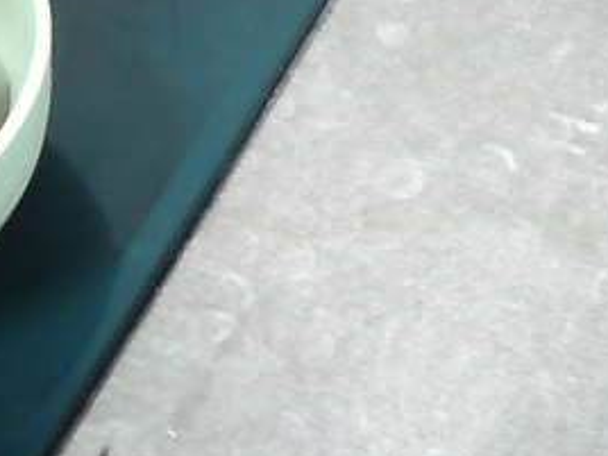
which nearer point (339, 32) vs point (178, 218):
point (178, 218)
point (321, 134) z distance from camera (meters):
0.31
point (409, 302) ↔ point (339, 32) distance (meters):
0.10
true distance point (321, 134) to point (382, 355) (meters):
0.07
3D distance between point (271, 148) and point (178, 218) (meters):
0.04
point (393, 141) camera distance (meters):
0.31
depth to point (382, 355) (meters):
0.27
